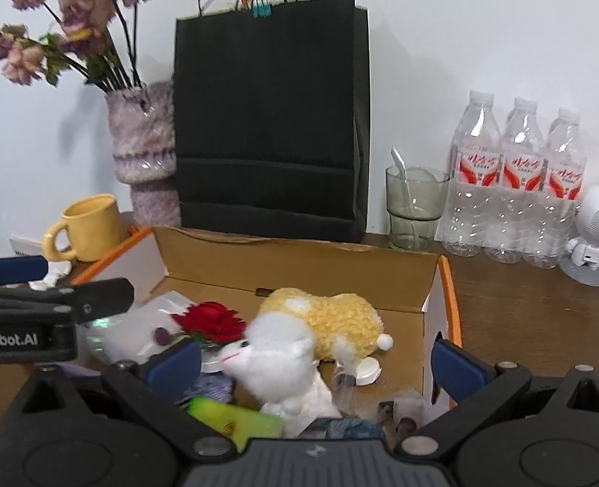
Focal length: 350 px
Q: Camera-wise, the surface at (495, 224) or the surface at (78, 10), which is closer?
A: the surface at (78, 10)
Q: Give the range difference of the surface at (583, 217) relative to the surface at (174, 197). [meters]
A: -0.176 m
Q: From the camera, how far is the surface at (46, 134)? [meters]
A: 0.702 m
